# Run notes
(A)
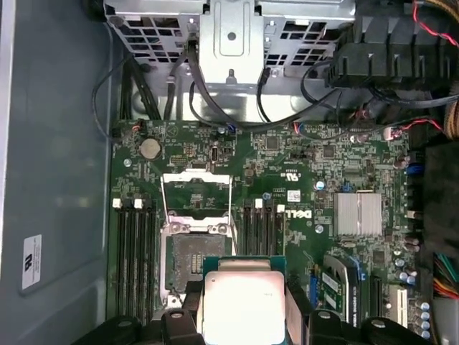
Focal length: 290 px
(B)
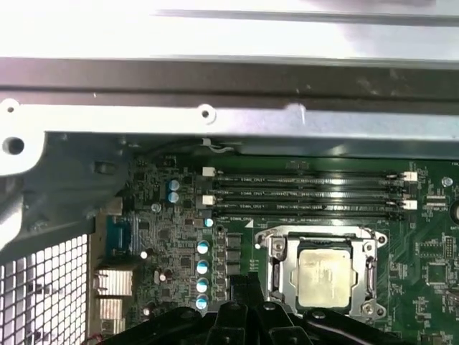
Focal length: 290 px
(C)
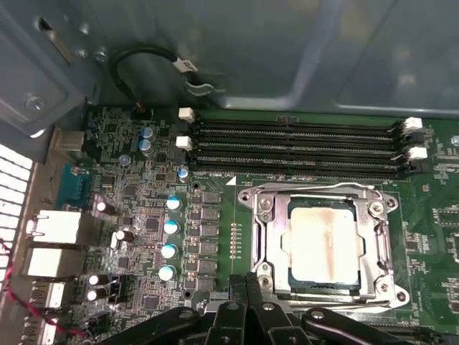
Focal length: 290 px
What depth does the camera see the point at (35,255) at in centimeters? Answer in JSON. {"estimate_cm": 14.6}
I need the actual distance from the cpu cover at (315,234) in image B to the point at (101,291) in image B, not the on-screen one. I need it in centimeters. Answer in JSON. {"estimate_cm": 15.7}
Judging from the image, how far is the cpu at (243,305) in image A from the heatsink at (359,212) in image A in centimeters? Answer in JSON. {"estimate_cm": 18.2}
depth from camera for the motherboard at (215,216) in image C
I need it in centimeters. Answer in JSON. {"estimate_cm": 17.4}
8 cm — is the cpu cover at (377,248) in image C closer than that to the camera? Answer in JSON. {"estimate": false}
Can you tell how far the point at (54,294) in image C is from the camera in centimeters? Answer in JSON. {"estimate_cm": 15.3}
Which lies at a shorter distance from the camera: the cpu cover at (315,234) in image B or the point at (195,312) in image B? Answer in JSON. {"estimate": "point at (195,312) in image B"}
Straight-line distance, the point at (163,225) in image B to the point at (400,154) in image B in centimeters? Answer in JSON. {"estimate_cm": 18.5}
